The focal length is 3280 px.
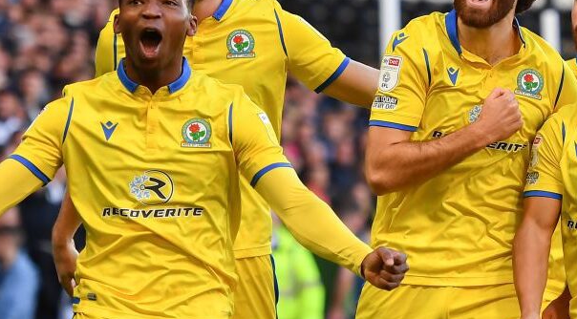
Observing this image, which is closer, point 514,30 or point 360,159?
point 514,30

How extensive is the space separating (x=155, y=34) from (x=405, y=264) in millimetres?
1503

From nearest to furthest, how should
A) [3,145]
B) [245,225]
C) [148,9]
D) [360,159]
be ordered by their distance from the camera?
[148,9] → [245,225] → [3,145] → [360,159]

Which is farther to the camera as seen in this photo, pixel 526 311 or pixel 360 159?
pixel 360 159

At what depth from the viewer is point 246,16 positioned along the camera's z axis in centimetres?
1360

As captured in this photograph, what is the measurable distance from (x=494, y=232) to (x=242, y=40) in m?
1.43

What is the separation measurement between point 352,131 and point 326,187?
6743 mm

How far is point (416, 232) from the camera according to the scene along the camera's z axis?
12998mm

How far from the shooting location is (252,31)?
44.5 ft

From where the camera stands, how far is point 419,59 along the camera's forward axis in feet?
42.3

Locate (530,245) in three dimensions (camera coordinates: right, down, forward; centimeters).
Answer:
(92, 33, 1246)

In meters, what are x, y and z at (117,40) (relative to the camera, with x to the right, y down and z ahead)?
(-0.69, -0.48, 13.35)

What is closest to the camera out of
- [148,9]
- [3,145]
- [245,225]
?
[148,9]

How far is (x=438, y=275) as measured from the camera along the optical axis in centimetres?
1287

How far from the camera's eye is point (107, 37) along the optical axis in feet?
44.3

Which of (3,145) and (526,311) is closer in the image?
(526,311)

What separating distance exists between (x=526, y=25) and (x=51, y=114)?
997 inches

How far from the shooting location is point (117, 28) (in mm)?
11709

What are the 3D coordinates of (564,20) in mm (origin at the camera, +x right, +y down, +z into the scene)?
(4043, -2040, 48045)

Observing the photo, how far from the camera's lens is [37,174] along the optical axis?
11519 millimetres

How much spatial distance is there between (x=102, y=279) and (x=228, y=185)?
0.64 meters

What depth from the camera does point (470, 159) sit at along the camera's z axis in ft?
42.1

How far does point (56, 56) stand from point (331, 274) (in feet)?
13.6
